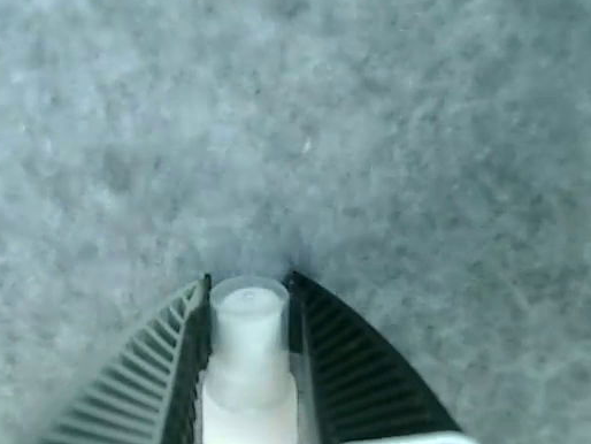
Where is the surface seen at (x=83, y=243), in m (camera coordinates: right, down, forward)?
(-0.052, 0.005, 0.127)

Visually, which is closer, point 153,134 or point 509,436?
point 153,134

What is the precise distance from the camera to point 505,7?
10.1 cm

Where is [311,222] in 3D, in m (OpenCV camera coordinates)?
(0.004, 0.000, 0.123)

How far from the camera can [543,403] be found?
15.0cm

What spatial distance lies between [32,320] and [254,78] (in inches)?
3.57

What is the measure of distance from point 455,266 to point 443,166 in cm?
2.7

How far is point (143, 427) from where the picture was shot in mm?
85

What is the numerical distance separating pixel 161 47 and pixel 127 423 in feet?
0.233

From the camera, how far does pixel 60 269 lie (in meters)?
0.131

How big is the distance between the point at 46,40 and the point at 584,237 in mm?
126

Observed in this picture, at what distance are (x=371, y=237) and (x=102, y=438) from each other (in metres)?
0.072

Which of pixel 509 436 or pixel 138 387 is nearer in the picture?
pixel 138 387

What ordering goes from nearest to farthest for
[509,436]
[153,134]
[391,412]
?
[391,412] → [153,134] → [509,436]

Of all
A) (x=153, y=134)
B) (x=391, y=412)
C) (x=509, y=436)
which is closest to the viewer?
(x=391, y=412)

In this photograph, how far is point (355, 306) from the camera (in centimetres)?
13.5

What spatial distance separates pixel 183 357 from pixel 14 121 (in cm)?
6.3

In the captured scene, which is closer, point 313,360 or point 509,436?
point 313,360

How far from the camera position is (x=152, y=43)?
0.341 feet

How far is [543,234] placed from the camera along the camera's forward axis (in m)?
0.124

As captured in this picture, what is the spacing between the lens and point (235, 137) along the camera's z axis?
11.3cm

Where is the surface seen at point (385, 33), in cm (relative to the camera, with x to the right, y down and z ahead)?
(1.7, -3.6, 10.3)

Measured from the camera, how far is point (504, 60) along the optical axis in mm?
105
